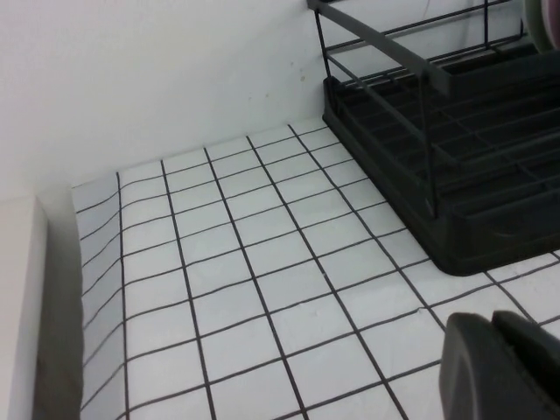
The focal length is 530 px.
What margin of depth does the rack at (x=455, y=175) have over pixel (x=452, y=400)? Estimated 0.326 meters.
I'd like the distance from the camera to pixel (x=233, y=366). It's about 0.319 meters away.
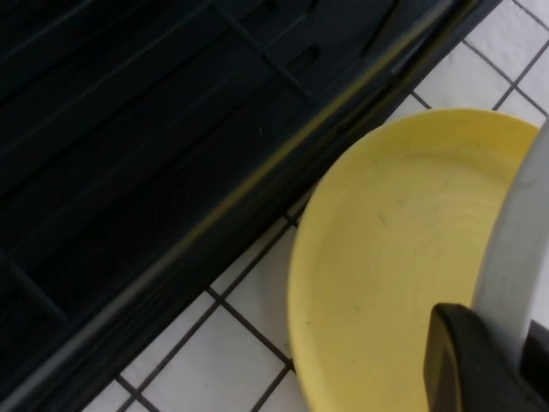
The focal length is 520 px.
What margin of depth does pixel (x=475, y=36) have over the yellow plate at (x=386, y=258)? Estimated 0.066 meters.
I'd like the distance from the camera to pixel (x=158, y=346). It's about 0.231 meters away.
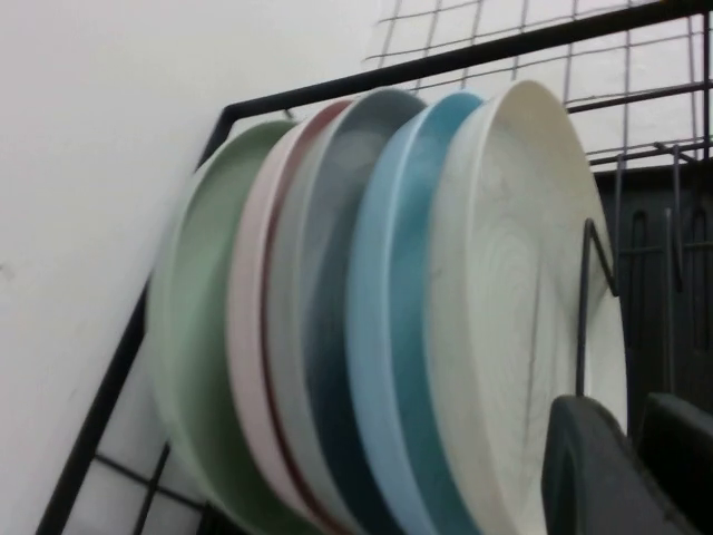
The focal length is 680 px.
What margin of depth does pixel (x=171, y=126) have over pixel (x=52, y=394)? Estimated 0.068 meters.
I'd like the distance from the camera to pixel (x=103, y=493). It's about 0.339 meters away.
